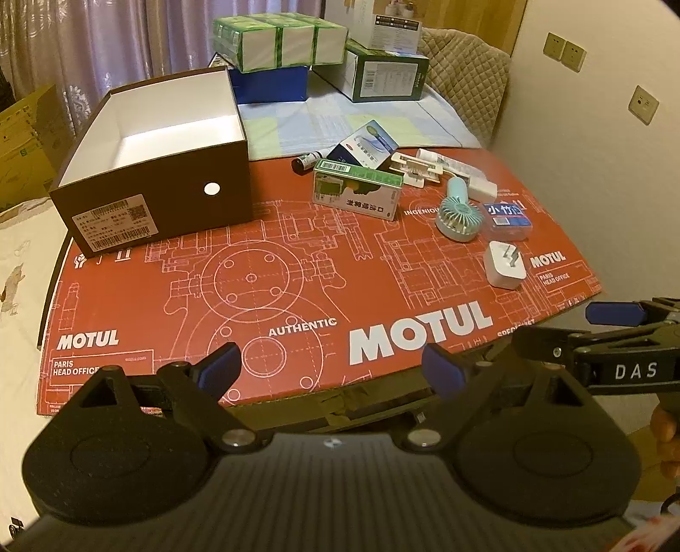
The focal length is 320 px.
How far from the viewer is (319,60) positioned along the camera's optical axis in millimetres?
592

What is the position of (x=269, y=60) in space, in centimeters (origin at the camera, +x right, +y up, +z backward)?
(-12.9, 43.0, -53.9)

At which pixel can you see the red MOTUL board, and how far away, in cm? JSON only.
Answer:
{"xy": [297, 297], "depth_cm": 33.3}

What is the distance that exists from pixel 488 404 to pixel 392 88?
77.6cm

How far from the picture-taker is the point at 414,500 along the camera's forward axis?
0.139 ft

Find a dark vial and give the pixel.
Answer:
(306,161)

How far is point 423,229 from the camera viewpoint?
419mm

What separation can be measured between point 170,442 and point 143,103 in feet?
2.147

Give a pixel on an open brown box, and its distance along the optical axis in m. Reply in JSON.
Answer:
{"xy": [161, 169], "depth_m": 0.291}

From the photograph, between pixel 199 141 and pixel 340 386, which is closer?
pixel 340 386

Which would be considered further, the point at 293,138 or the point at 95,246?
the point at 293,138

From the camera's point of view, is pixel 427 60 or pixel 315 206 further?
pixel 427 60

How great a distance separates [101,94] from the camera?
1186 millimetres

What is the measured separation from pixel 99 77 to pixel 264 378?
1833mm

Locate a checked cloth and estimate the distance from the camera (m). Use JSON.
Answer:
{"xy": [340, 123], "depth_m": 0.594}

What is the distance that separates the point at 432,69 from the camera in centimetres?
80.8

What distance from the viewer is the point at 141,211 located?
1.045ft

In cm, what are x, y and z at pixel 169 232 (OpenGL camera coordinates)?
(-20.5, 4.7, -36.1)

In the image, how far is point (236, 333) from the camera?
11.76 inches

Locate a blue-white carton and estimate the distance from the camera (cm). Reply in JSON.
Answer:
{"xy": [365, 146], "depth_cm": 45.0}

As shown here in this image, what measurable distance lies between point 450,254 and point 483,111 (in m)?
0.880

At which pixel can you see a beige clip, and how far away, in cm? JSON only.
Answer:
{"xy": [414, 169], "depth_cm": 47.4}

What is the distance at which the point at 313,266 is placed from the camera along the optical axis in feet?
1.187
